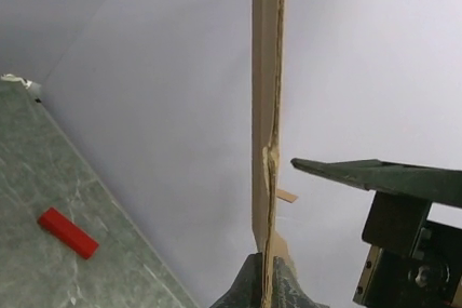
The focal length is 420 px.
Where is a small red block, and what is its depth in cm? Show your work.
Pixel: (52, 222)
Edges: (43, 214), (93, 252)
Apparent size = √((93 - 43)² + (252 - 214)²) = 63 px
Real size ≈ 8.6 cm
Distance = focal length × real size / apparent size = 420 × 8.6 / 63 = 57.3 cm
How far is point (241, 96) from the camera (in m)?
0.679
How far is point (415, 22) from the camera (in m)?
0.586
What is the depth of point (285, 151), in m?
0.681
